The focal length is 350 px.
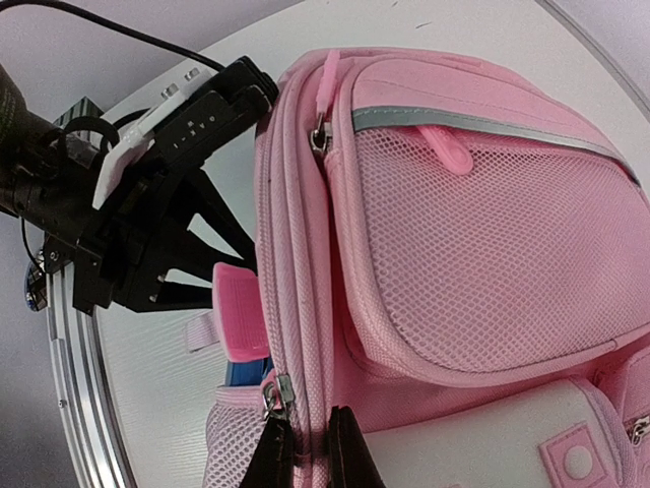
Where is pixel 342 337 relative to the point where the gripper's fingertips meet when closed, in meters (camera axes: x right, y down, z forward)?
(0.005, -0.025, 0.005)

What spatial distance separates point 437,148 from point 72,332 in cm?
45.0

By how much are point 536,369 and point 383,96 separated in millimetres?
110

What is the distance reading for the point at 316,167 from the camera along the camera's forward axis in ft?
0.357

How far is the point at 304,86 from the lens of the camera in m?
0.122

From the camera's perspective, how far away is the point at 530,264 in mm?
106

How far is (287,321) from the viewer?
0.283 ft

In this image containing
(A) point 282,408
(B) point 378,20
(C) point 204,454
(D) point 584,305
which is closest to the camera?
(A) point 282,408

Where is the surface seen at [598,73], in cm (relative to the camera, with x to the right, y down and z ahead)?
(34.8, -21.2, 29.9)

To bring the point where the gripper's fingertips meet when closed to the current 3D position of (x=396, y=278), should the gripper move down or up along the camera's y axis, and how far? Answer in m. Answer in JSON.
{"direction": "up", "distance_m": 0.042}

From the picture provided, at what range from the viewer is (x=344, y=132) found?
0.360ft

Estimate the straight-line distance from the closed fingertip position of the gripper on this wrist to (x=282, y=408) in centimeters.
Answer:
1.9

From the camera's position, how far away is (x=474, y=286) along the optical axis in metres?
0.100

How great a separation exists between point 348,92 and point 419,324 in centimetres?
8.3

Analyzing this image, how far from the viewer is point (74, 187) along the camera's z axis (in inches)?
5.89

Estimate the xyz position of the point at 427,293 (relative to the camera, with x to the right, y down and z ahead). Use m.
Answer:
(0.031, 0.014, 0.096)

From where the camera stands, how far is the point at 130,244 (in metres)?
0.147

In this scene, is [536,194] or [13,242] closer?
[536,194]

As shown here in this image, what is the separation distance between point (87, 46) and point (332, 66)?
1.635ft

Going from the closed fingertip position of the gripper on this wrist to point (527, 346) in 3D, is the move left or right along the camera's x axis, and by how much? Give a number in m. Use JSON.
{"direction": "right", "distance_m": 0.065}

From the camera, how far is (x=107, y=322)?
36.1cm

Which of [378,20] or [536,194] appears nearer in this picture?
[536,194]

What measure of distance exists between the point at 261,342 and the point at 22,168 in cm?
15.5

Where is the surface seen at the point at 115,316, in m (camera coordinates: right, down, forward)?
(-0.238, 0.084, 0.359)

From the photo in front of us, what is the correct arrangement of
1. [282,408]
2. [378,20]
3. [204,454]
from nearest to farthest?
[282,408] < [204,454] < [378,20]

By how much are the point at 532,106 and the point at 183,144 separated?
0.512 ft
